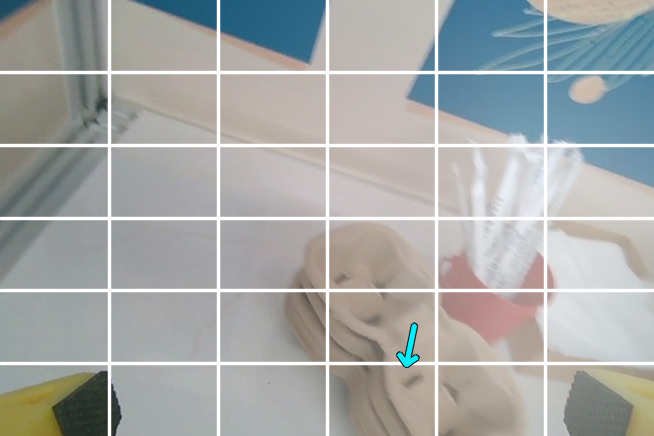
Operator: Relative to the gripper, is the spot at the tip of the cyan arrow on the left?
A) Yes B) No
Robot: B
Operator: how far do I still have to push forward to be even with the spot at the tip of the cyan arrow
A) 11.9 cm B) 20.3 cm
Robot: B
